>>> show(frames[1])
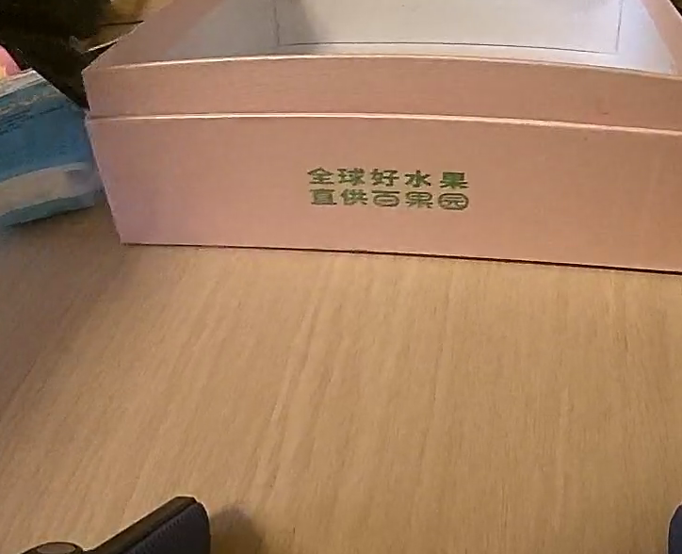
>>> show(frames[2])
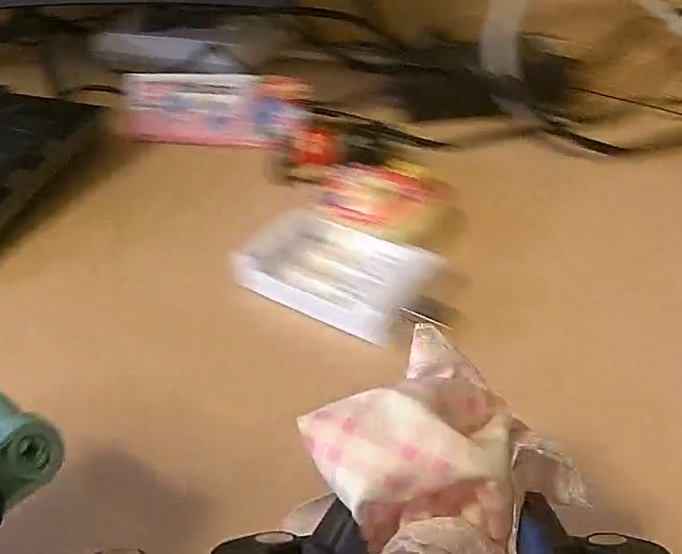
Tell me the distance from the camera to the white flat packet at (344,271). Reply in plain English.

Measured from the camera, the white flat packet at (344,271) is 30.4cm away.

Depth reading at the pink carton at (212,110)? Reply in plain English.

The image puts the pink carton at (212,110) at a depth of 42.8cm.

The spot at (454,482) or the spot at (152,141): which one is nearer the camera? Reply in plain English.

Of the spot at (454,482) and the spot at (152,141), the shallower in depth is the spot at (454,482).

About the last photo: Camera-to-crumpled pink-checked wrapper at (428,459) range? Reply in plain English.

Seen from the camera, the crumpled pink-checked wrapper at (428,459) lies at a depth of 11.3cm.

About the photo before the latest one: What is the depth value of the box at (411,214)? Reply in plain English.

The camera sees the box at (411,214) at a depth of 20.7cm.

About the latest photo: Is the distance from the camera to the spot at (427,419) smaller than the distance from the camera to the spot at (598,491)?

yes

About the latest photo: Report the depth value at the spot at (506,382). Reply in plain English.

The camera is separated from the spot at (506,382) by 26.4cm.

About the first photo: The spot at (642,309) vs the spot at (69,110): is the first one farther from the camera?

no

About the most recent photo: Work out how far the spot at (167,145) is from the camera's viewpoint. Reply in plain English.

The image puts the spot at (167,145) at a depth of 44.3cm.

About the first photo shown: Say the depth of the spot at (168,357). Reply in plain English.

The spot at (168,357) appears at a camera distance of 19.9cm.

